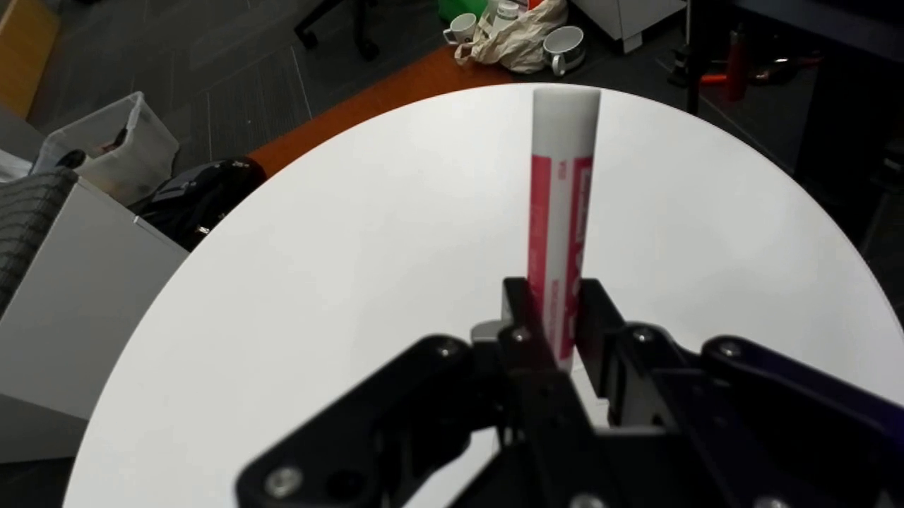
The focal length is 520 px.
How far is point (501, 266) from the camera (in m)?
0.404
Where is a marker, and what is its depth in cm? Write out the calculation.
Position in the image: (562, 205)
Edge pixels: (530, 223), (585, 229)
Size in pixels = sqrt((585 - 530)^2 + (229 - 223)^2) = 55 px
True size ≈ 1.6 cm
Distance = focal length * true size / size in pixels = 520 * 1.6 / 55 = 15.1 cm
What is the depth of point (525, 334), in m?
0.127
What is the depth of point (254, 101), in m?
2.015
